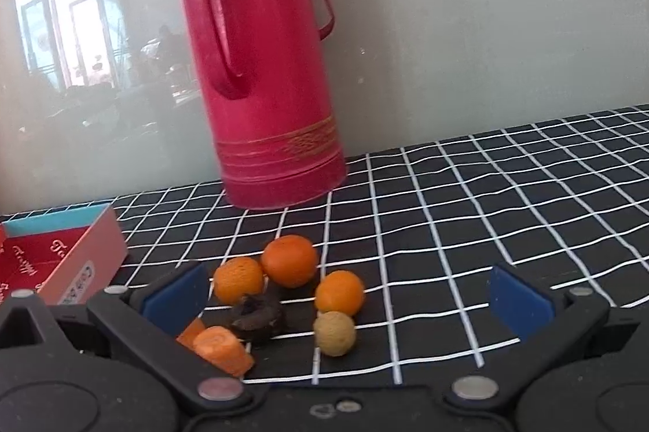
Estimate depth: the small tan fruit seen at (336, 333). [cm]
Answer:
Around 23.1cm.
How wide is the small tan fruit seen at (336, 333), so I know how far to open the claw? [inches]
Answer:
Around 0.9in.
